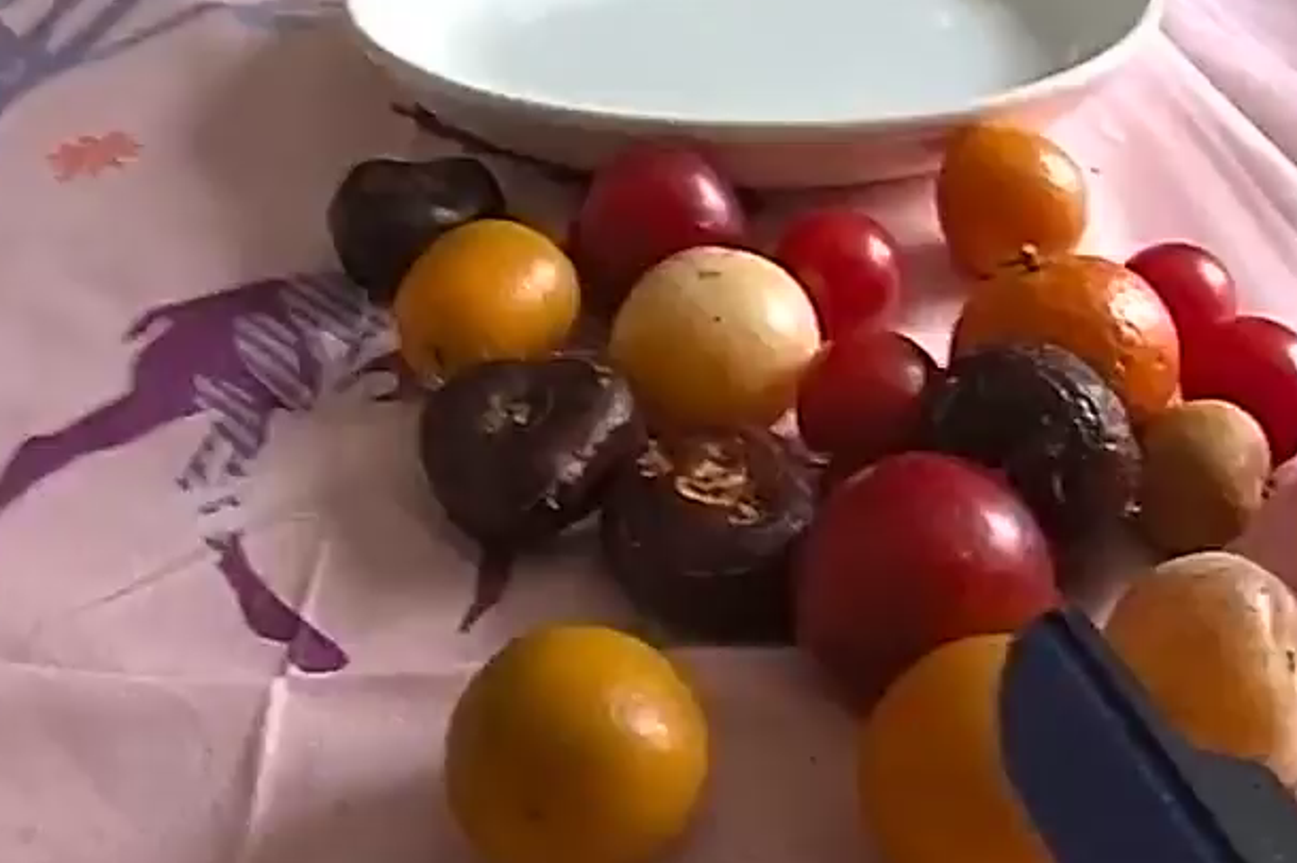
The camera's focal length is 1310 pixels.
With pixel columns counted from the left edge, is the small orange @ (x=1015, y=190)'s column minus the centre column positive or negative?
Answer:
positive
If you widened the canvas to add room next to the dark fruit @ (x=519, y=438) on the side away from the small orange @ (x=1015, y=190), which edge would you extend, left or right?
Answer:
left
